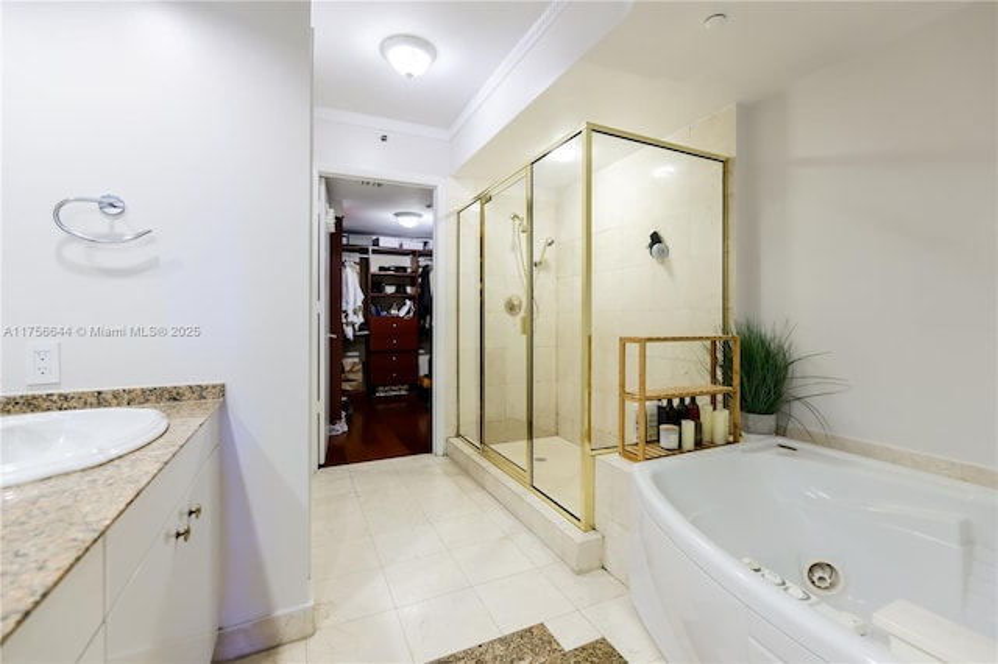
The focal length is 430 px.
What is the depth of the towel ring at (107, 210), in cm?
126.9
